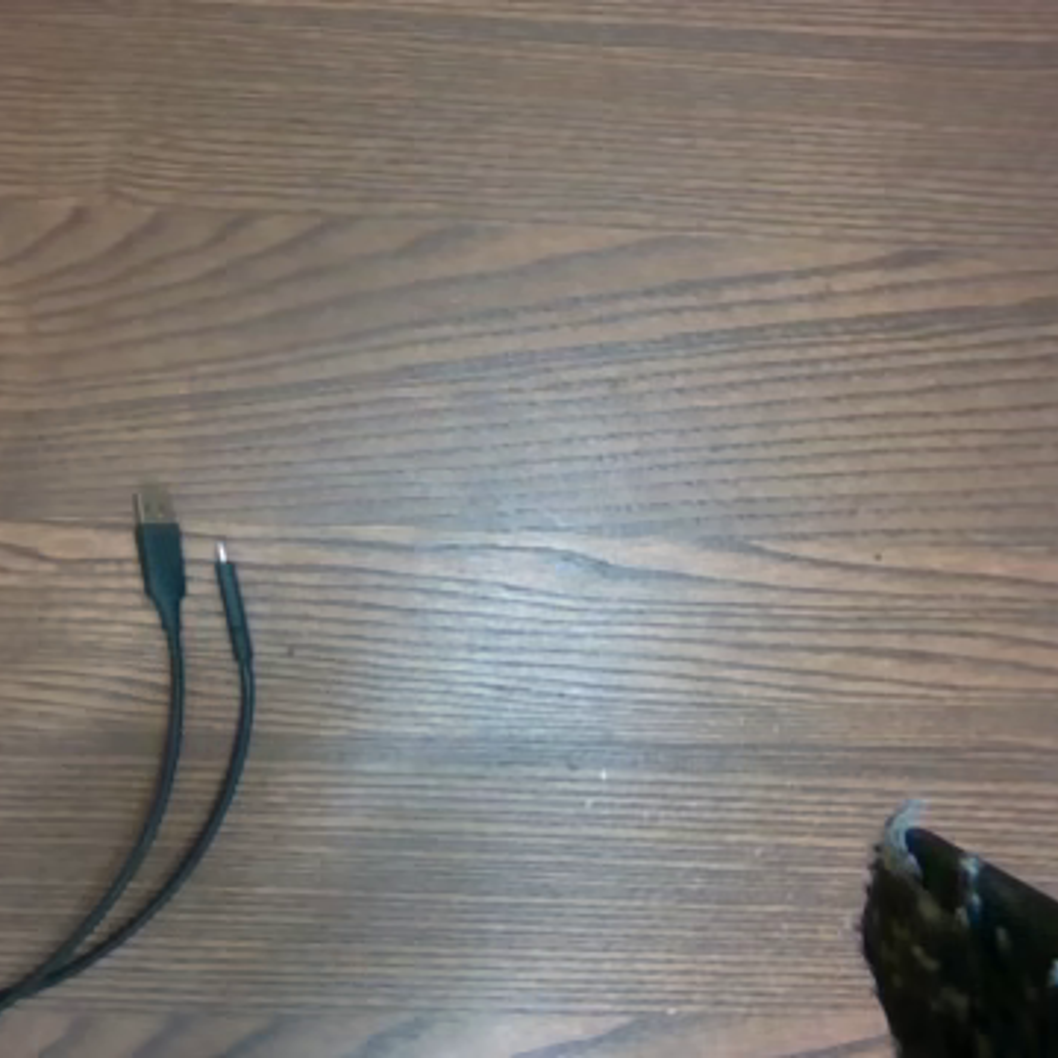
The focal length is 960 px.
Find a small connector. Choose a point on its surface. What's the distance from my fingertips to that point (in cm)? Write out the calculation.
Where the fingertips would meet: at (407, 869), depth ≈ 9.5 cm
Small connector: at (157, 527), depth ≈ 33.4 cm
Ahead = object depth - fingertip depth = 33.4 - 9.5 = 23.9 cm
Right of the fingertips ≈ -9.0 cm
Down from the fingertips ≈ -3.5 cm
Straight-line distance = √(ahead² + right² + down²) = √(23.9² + (-9.0)² + (-3.5)²) = 25.8 cm
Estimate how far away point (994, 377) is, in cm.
36.9
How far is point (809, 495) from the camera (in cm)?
35.6
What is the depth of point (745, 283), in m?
0.370
